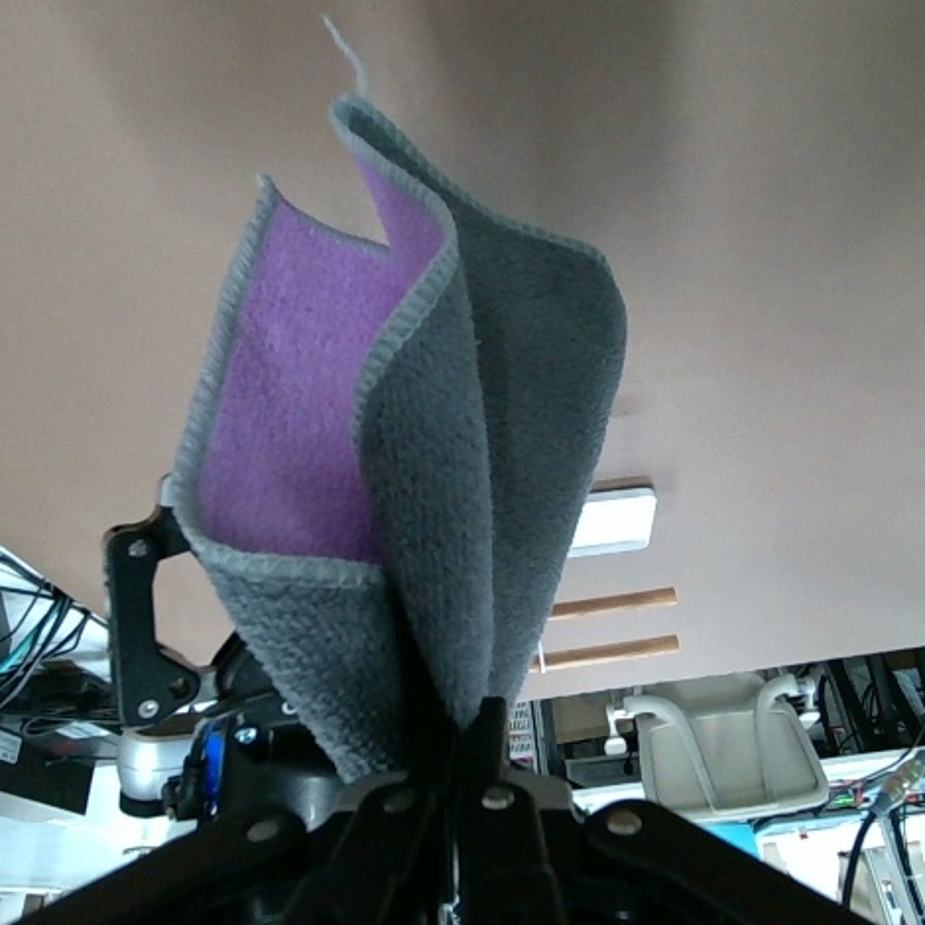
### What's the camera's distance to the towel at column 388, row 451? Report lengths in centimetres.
approx. 13 centimetres

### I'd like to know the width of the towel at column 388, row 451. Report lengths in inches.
approx. 4 inches

